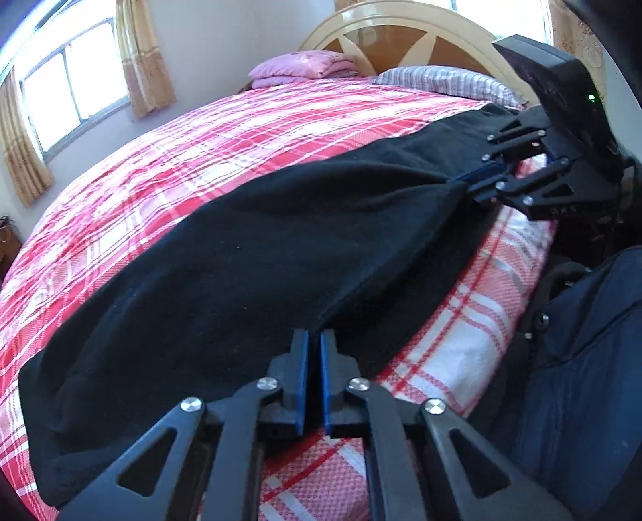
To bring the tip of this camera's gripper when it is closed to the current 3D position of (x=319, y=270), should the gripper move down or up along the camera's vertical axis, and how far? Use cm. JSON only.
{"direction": "up", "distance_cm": 3.6}

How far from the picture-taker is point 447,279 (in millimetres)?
140

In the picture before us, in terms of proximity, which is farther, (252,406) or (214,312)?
(214,312)

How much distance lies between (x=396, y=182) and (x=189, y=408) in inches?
7.78

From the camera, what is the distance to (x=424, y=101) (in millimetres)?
488

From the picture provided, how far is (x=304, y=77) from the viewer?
975 millimetres

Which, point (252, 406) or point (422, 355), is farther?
point (422, 355)

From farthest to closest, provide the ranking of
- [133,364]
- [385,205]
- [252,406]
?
[385,205]
[133,364]
[252,406]

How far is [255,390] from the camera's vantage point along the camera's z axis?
7.2 cm

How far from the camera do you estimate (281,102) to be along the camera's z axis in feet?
1.93

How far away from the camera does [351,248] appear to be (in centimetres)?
14.9

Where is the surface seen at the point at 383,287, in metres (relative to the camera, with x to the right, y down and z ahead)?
(0.038, 0.008, 0.128)

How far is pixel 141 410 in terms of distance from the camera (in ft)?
0.29

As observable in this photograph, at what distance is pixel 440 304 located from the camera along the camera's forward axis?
133 millimetres

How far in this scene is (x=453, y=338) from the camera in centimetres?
12.1

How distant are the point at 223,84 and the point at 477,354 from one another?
2.53m

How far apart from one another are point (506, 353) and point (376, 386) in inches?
4.04

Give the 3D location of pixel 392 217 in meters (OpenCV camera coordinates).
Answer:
(0.055, -0.039, 0.162)

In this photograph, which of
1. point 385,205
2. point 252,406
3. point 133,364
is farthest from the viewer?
point 385,205

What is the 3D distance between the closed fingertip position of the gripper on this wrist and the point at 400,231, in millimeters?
86

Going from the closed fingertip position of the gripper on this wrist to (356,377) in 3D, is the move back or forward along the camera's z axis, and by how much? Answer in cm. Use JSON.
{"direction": "back", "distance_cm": 4.8}

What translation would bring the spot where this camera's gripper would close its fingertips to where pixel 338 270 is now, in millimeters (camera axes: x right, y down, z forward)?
(14, -37, 8)

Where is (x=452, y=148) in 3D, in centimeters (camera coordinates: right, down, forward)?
(16.2, -14.6, 22.5)

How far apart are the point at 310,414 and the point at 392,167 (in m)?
0.19

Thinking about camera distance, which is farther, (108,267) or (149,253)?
(108,267)

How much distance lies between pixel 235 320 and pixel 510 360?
16.2cm

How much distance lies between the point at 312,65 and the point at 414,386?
139.1 cm
